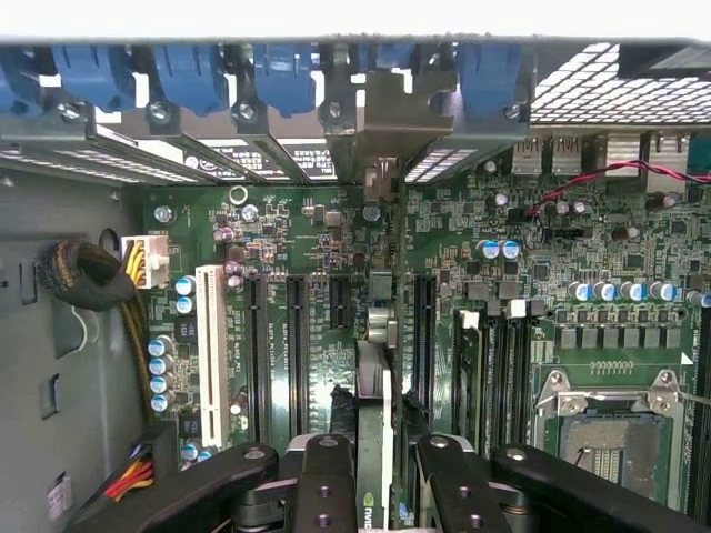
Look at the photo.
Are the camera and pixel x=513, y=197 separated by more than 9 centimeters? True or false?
True
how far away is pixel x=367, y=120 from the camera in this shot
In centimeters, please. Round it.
About 10 centimeters from the camera.
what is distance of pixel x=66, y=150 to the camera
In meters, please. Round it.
It's about 0.11 meters away.
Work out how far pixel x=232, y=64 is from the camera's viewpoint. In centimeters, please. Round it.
Approximately 9 centimeters.
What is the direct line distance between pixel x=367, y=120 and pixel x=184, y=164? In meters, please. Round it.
My estimate is 0.08 meters.
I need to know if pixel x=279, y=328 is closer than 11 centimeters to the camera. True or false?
False
